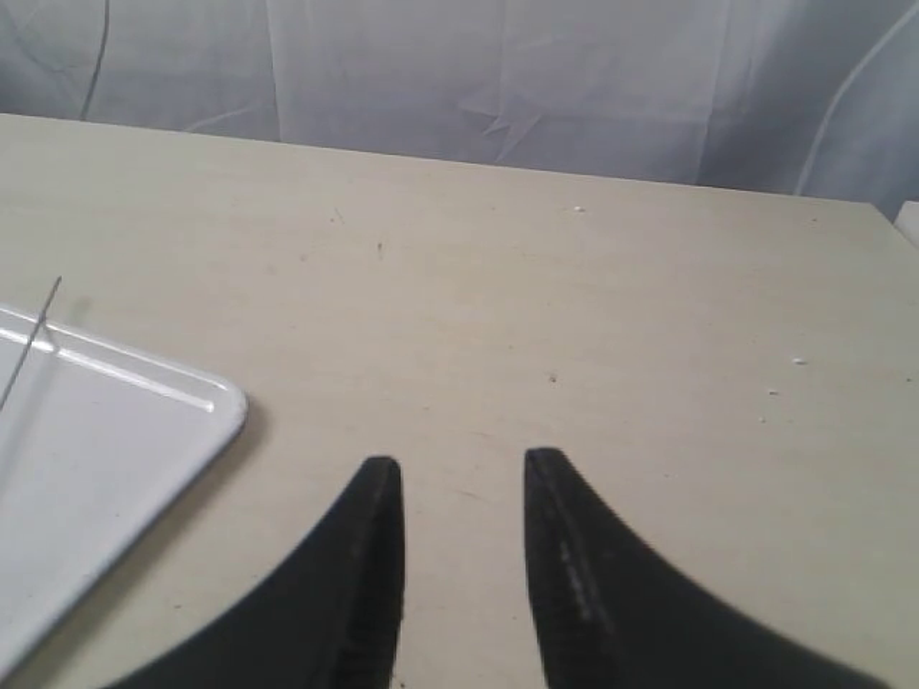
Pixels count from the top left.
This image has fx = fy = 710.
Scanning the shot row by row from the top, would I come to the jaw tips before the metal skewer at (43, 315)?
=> no
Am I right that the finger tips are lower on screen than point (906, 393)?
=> yes
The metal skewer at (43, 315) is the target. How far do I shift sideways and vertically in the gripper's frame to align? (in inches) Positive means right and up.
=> -9.8, -3.0
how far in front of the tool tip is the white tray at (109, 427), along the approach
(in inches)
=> 8.7
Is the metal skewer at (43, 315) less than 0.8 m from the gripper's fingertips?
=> yes
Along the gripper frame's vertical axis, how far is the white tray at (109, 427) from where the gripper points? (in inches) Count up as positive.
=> -4.2
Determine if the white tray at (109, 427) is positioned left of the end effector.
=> yes
